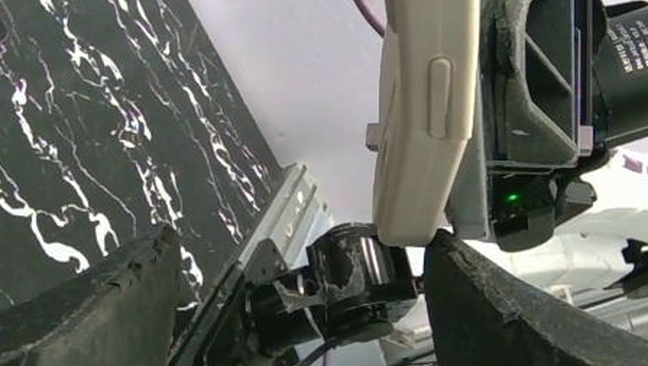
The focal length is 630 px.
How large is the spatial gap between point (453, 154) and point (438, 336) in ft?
0.139

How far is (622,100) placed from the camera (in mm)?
288

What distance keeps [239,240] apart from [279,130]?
226 mm

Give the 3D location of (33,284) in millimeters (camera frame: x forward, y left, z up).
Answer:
(349, 163, -57)

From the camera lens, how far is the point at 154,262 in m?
0.123

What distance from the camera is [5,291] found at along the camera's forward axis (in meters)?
0.329

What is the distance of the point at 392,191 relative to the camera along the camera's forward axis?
123mm

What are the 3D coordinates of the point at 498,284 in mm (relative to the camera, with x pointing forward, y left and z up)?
(104, -29, -17)

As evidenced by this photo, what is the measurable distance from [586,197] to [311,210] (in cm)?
43.8

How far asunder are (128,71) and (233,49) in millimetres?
227

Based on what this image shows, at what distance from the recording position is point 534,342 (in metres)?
0.081

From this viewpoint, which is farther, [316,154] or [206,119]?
[316,154]

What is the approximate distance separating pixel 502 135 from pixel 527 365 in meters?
0.125

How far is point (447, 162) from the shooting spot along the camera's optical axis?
11.2 cm

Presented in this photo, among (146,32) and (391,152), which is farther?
(146,32)

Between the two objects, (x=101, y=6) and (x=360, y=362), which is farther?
(x=360, y=362)

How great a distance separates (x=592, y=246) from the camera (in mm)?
503

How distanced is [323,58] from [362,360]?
0.361 metres

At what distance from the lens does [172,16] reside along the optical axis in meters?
0.639

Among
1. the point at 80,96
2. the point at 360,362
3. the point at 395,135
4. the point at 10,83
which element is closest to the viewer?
the point at 395,135

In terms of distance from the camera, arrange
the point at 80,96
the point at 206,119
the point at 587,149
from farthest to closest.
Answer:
the point at 206,119, the point at 80,96, the point at 587,149

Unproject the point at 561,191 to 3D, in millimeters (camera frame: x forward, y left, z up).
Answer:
(353, -133, -5)

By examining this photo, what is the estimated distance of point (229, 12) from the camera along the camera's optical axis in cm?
72.6
